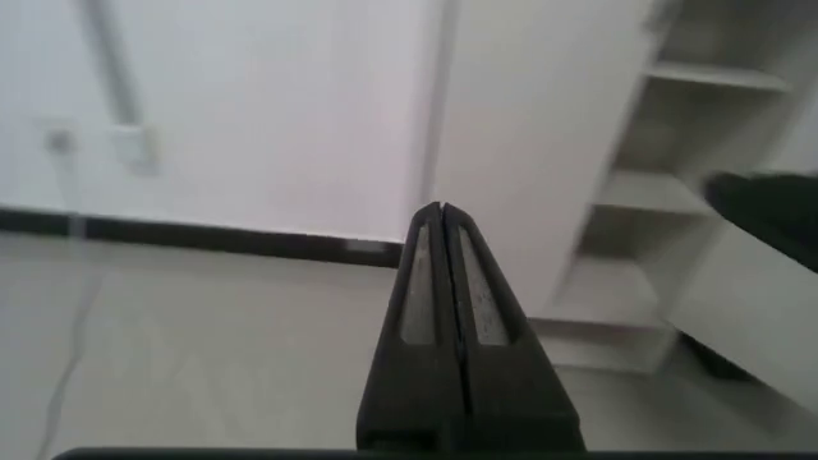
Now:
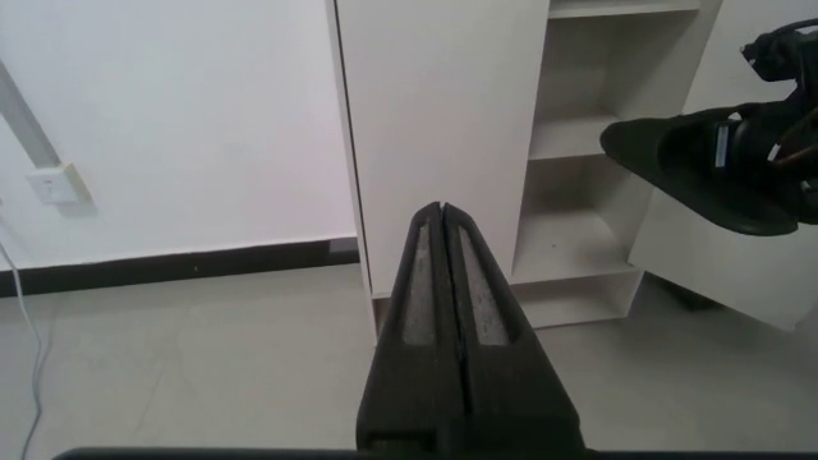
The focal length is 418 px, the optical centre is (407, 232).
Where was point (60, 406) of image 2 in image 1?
[97, 352]
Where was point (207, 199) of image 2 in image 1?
[266, 182]
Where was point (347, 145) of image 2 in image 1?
[427, 160]
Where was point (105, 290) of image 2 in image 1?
[151, 248]
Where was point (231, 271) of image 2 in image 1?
[273, 253]
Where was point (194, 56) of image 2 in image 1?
[287, 47]
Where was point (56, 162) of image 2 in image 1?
[136, 121]
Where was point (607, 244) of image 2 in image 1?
[644, 297]
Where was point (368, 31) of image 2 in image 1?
[475, 60]
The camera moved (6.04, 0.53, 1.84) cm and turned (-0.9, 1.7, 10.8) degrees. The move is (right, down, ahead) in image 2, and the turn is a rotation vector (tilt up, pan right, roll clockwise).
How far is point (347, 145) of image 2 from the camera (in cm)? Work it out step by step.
Match in image 1: (427, 160)
Lens distortion: small
Without the rotation = (427, 160) rotated by (0.9, -1.7, -10.8) degrees = (400, 152)
Shift in x = 400 - 347 = 53 px
Pixels from centre = 400 - 407 = -7 px
Depth = (focal length * move right - pixels from centre * move ahead) / shift = (418 * 6.04 - (-7) * 1.84) / 53 = (2524.72 - (-12.88)) / 53 = 2537.6 / 53 = 47.9 cm
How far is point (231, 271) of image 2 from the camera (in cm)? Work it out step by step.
Match in image 1: (273, 253)
Lens distortion: small
Without the rotation = (273, 253) rotated by (0.9, -1.7, -10.8) degrees = (265, 273)
Shift in x = 265 - 231 = 34 px
Pixels from centre = 265 - 407 = -142 px
Depth = (focal length * move right - pixels from centre * move ahead) / shift = (418 * 6.04 - (-142) * 1.84) / 34 = (2524.72 - (-261.28)) / 34 = 2786 / 34 = 81.9 cm
